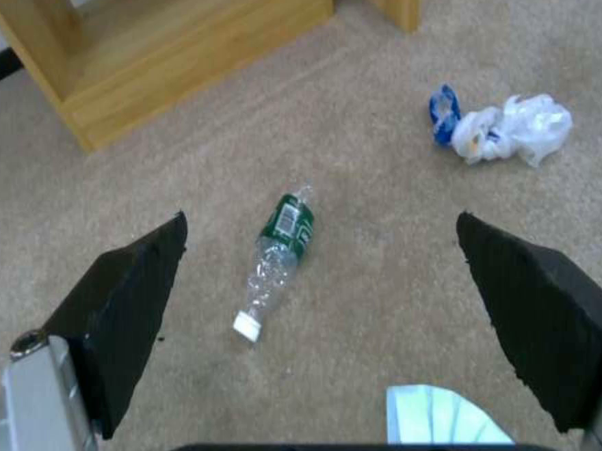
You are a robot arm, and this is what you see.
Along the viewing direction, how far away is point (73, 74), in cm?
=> approximately 65.0 cm
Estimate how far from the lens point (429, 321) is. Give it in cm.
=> approximately 36.2 cm
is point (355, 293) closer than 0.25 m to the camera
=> no
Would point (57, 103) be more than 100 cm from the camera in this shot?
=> no
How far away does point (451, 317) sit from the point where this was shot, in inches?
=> approximately 14.1 in
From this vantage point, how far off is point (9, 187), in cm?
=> approximately 66.2 cm
